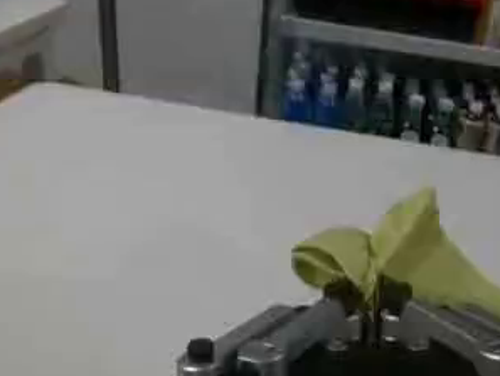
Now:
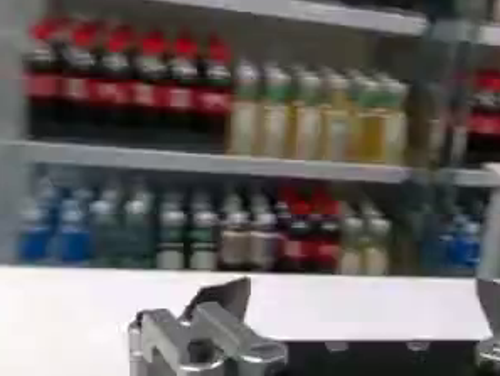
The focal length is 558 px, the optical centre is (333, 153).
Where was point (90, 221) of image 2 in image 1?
[342, 95]
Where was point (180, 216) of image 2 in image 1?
[422, 100]
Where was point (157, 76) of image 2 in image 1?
out of view
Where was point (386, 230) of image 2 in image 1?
out of view
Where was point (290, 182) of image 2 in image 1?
out of view
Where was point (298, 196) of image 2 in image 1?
out of view
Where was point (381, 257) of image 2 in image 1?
out of view
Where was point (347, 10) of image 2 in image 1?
out of view
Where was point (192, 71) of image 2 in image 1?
out of view
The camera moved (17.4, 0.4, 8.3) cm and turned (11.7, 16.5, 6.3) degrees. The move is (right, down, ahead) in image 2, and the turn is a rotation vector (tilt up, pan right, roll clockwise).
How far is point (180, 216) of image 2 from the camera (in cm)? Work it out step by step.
Same point in image 1: (422, 100)
Lens distortion: small
With the camera's turn undone = (422, 100) rotated by (-11.7, -16.5, -6.3) degrees = (260, 214)
Parallax in x = 260 − 180 = 80 px
Pixels from centre = 260 − 333 = -73 px
Depth = (focal length × move right − pixels from centre × move ahead) ÷ parallax = (558 × 17.4 − (-73) × 8.3) ÷ 80 = (9709.2 − (-605.9)) ÷ 80 = 10315.1 ÷ 80 = 128.9 cm
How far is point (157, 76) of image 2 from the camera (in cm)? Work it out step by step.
Same point in image 1: out of view, so can't triangulate
Estimated depth ≈ 120.6 cm
